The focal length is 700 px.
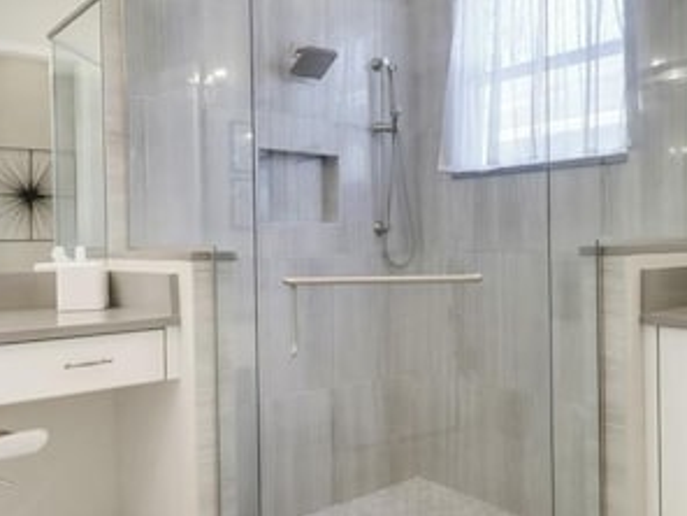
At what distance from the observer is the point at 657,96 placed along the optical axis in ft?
7.07

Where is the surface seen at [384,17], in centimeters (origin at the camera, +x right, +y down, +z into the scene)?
(15, -85, 249)

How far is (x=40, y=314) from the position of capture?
86.6 inches

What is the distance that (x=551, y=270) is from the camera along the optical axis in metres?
1.98

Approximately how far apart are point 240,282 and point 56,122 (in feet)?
2.96

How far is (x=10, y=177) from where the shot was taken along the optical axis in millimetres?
2306

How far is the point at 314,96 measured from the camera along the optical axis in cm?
248

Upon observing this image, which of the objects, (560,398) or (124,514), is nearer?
(560,398)

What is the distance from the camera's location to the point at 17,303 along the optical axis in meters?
2.33

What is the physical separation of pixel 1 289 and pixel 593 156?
191 cm

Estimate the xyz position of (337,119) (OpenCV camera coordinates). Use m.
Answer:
(-0.02, -0.49, 2.50)

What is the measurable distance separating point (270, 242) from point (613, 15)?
1.27 m

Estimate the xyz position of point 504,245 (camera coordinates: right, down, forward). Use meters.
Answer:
(0.50, -0.04, 2.12)

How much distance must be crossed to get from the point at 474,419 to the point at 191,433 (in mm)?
928

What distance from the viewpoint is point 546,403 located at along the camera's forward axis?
203 centimetres

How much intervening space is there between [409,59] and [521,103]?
0.50 meters

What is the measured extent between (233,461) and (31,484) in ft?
2.55

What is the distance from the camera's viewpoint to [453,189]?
2.29 meters

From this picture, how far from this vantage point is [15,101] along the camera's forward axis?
232 cm

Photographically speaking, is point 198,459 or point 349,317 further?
point 349,317
